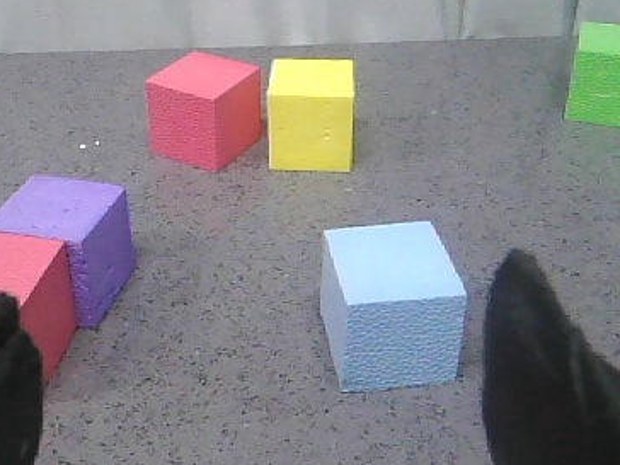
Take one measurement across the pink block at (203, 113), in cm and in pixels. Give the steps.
True size ≈ 8.8 cm
Endpoints: (203, 53), (203, 167)
Size in pixels = 167 - 53 = 114 px
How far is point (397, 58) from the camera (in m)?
0.772
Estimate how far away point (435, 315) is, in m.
0.402
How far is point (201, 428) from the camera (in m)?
0.405
